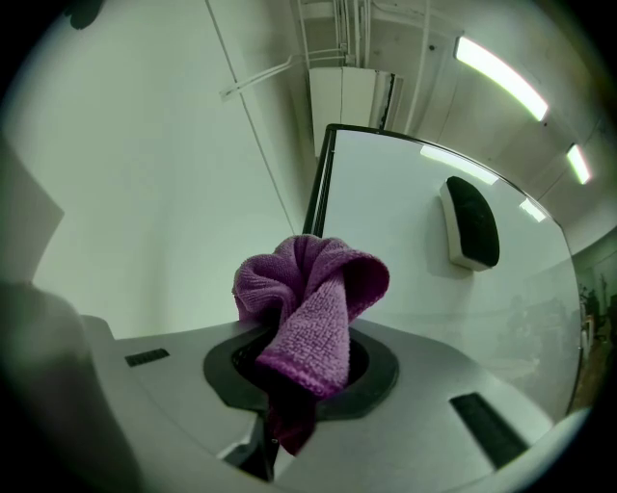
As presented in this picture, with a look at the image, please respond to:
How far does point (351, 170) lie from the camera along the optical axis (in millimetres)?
177

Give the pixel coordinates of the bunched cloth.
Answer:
(309, 295)

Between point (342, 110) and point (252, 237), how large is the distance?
1267 mm

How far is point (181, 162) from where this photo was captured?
1.092ft

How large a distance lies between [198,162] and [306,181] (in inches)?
75.13

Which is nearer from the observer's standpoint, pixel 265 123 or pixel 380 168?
pixel 380 168

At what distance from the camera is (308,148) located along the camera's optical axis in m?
1.685

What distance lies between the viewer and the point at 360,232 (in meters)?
0.138

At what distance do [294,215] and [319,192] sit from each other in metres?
1.419

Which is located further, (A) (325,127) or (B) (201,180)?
(A) (325,127)

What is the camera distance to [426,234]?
130 mm

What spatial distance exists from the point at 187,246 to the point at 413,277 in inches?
22.80

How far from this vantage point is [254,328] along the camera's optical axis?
0.074 meters

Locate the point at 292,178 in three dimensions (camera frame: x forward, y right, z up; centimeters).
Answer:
(148.3, -14.5, 70.1)

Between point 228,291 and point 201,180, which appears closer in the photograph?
point 201,180

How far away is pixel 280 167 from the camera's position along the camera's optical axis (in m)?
1.043

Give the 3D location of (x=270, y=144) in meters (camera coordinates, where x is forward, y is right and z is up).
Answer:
(0.830, -0.233, 0.646)

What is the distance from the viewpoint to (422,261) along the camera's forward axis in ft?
0.394
